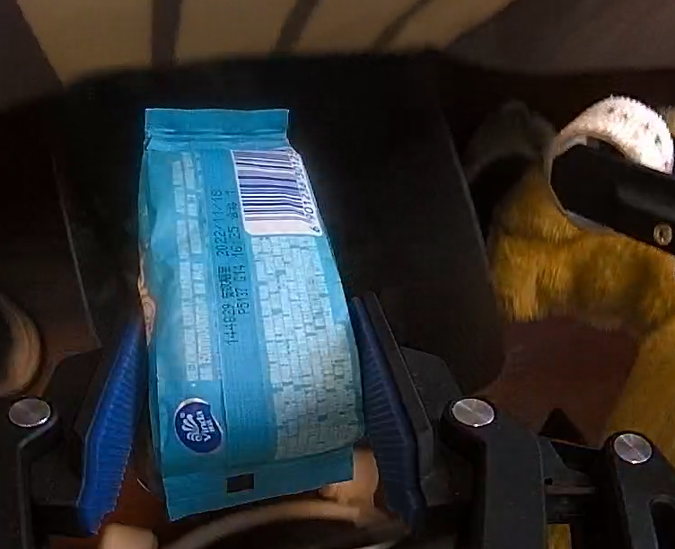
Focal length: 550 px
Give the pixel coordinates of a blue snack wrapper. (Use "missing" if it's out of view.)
[247, 299]
